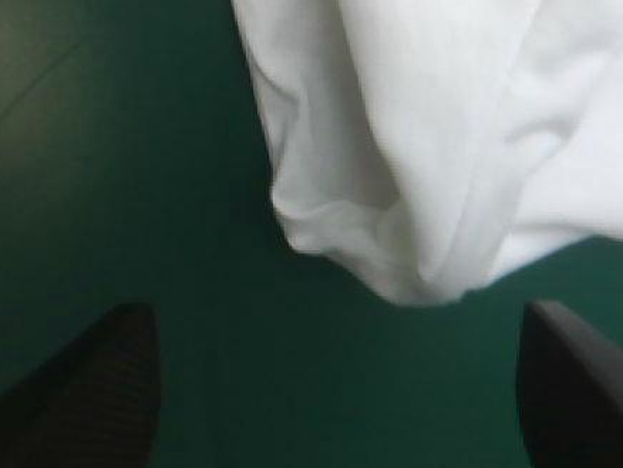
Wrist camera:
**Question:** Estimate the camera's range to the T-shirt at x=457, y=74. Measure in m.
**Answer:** 0.124 metres

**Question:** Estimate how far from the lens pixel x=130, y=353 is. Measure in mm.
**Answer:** 107 millimetres

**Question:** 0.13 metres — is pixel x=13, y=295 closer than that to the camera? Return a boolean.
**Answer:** False

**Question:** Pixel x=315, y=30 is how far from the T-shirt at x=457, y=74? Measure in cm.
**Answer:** 4.2 centimetres

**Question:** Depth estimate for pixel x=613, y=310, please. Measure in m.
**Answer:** 0.187 metres

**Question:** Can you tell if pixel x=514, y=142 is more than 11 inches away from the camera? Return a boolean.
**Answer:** False

